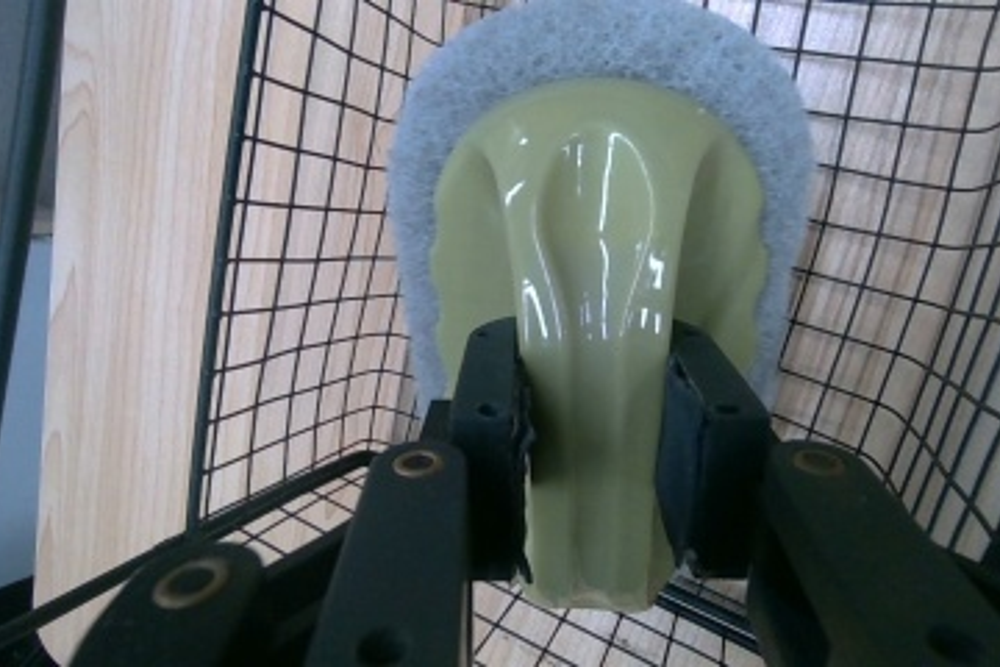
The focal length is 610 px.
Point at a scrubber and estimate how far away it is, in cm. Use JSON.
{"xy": [601, 162], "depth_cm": 8.7}
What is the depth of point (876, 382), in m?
0.15
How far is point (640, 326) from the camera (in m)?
0.09
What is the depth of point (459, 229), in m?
0.10
